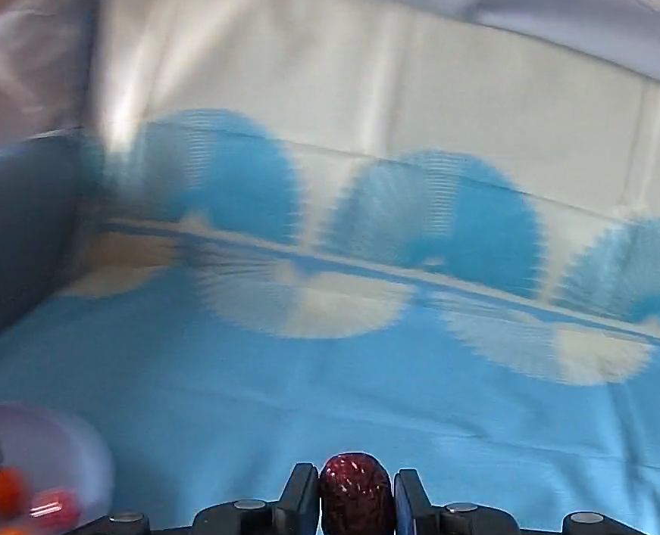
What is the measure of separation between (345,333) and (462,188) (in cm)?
22.7

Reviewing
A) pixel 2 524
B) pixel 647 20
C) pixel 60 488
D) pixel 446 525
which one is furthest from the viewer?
pixel 647 20

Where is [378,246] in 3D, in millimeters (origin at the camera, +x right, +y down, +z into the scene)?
(59, -27, 700)

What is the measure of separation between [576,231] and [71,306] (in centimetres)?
61.3

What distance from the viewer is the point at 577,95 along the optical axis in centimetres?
61.8

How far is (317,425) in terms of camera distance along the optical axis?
47.0cm

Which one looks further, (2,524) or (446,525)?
(2,524)

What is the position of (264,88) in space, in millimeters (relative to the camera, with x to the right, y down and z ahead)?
(-83, -227, 686)

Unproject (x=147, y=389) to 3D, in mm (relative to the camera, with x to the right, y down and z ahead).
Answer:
(-171, 109, 499)

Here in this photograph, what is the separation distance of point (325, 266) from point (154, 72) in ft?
1.143

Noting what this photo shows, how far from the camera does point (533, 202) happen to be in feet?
2.144

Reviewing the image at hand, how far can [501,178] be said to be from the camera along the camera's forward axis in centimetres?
65.6

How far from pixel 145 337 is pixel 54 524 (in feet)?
0.889

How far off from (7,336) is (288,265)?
352 millimetres

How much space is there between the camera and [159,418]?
464mm

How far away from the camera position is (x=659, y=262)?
62.9cm

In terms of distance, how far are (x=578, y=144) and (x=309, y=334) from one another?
392 mm

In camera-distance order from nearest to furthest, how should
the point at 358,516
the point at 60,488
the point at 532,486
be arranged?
the point at 358,516
the point at 60,488
the point at 532,486

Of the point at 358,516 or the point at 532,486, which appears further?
the point at 532,486

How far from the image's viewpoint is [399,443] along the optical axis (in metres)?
0.455

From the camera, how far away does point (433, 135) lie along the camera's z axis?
66.2cm

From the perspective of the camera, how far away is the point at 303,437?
1.501ft

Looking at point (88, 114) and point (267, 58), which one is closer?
point (267, 58)
